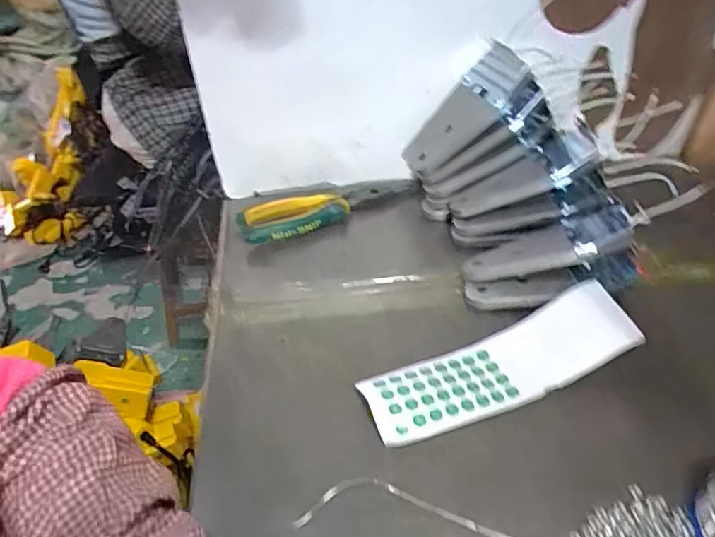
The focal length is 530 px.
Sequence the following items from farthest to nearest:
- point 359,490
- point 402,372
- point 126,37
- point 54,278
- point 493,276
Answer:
point 54,278 → point 126,37 → point 493,276 → point 402,372 → point 359,490

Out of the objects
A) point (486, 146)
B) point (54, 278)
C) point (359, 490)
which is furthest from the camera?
point (54, 278)

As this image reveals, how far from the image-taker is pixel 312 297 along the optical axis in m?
0.473

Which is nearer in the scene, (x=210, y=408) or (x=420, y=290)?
(x=210, y=408)

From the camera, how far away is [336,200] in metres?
0.552

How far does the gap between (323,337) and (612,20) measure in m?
0.411

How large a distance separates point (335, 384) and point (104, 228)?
1.587 metres

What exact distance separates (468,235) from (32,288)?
5.314ft

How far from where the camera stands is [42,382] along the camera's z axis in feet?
1.031

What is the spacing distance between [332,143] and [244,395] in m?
0.279

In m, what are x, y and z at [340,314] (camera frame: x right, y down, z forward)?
(-0.014, 0.040, 0.456)

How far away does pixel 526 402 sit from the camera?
387 millimetres

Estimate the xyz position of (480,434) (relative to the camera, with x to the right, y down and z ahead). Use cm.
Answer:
(8.5, 11.5, 36.7)

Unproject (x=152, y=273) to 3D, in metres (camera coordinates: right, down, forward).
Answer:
(-0.651, 0.015, 1.677)

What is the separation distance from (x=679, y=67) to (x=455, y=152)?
26.8cm

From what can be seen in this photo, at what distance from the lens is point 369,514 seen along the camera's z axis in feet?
1.097

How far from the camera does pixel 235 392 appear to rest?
412mm

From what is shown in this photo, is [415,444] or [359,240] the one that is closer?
[415,444]

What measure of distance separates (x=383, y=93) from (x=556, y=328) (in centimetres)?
26.9

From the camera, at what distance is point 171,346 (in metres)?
1.497

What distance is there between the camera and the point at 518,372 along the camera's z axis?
0.406m

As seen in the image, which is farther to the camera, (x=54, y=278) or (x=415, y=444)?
(x=54, y=278)

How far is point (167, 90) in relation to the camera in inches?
39.89
